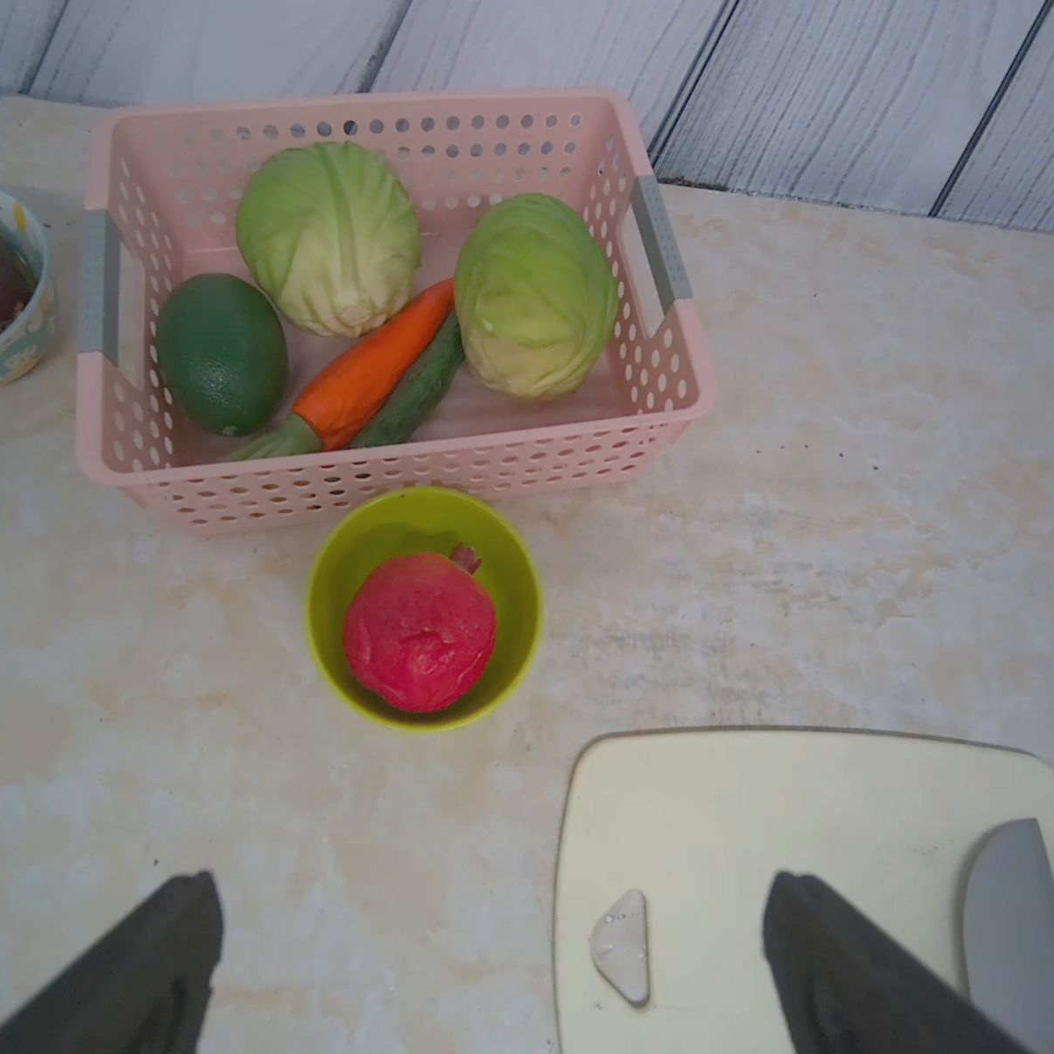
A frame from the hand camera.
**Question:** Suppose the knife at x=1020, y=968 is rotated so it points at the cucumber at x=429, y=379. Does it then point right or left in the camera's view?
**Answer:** Left

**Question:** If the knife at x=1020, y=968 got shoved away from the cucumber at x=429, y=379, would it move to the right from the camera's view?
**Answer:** Yes

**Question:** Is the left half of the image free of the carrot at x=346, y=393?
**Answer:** No

